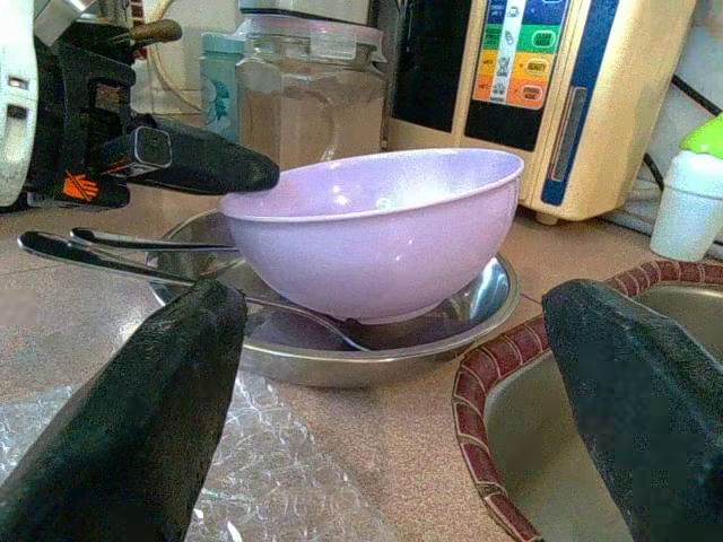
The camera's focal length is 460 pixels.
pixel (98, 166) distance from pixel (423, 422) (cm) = 16
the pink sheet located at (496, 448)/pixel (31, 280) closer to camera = Pink sheet not found
